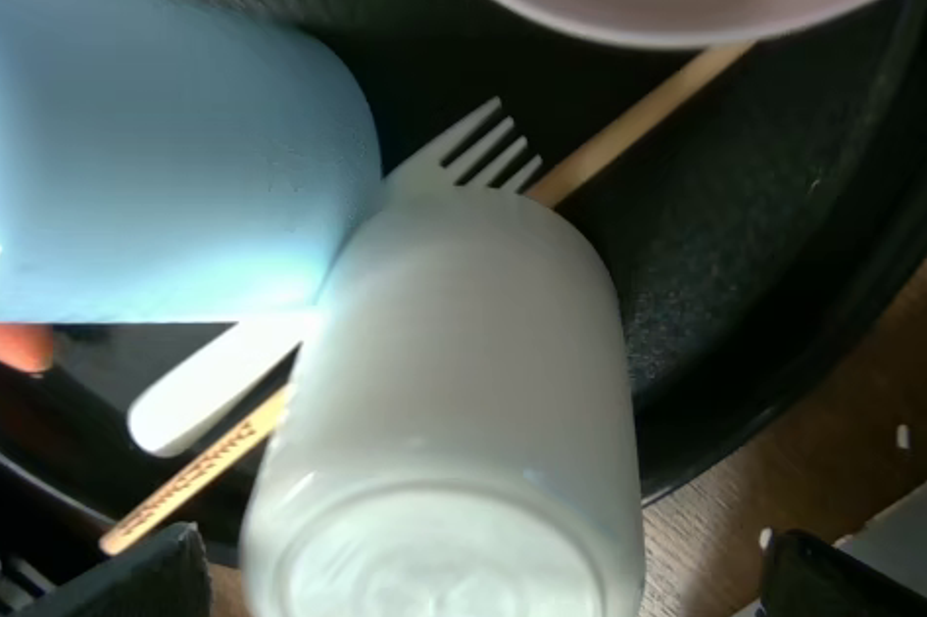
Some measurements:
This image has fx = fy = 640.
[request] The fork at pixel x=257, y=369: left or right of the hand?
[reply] Left.
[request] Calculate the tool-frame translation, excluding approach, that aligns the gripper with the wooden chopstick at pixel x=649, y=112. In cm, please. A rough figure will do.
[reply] Right by 4 cm / up by 6 cm.
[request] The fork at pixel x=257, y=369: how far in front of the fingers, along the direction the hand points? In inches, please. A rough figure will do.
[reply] 4 in.
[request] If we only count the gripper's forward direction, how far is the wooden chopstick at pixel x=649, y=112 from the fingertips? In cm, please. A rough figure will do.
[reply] 8 cm.
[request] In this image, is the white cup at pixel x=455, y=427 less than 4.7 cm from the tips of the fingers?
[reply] Yep.
